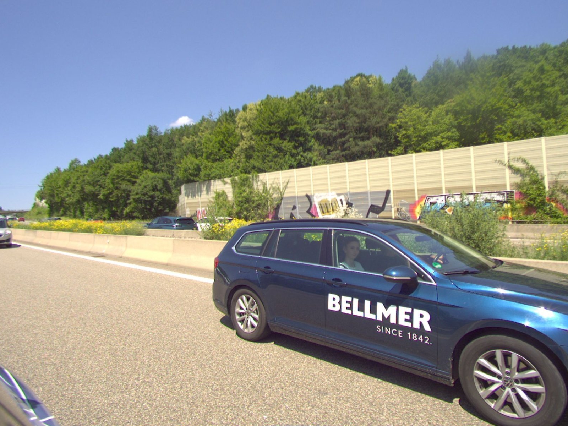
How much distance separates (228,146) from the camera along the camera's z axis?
1831 inches

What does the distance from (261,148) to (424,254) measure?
35840mm

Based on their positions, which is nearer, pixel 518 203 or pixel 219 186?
pixel 518 203

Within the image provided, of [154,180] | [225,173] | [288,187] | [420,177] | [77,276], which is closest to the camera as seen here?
[77,276]

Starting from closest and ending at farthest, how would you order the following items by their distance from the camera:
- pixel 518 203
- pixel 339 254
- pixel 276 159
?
1. pixel 339 254
2. pixel 518 203
3. pixel 276 159

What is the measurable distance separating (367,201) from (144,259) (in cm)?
2052

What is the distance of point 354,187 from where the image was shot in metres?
29.9

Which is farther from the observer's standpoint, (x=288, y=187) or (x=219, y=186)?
(x=219, y=186)

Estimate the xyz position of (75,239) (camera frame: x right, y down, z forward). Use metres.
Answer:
(-10.31, 1.28, 18.02)

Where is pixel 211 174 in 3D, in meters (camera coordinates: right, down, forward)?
(-9.21, -4.80, 45.33)

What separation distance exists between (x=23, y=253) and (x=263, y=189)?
921 inches

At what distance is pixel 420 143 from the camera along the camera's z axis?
1496 inches

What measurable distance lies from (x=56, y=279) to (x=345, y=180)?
79.9 ft

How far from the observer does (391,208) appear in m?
27.5

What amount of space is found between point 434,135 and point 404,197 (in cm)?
1263

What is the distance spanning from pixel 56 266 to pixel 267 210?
2647 cm

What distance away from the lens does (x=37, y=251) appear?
1759 cm

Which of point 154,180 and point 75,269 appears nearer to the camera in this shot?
point 75,269

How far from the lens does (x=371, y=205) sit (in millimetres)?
28631

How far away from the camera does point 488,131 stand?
31.1 m

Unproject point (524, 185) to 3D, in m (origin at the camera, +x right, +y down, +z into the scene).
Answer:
(14.84, -1.66, 21.19)

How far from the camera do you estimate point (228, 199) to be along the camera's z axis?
4248cm

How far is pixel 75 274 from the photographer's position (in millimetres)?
9772
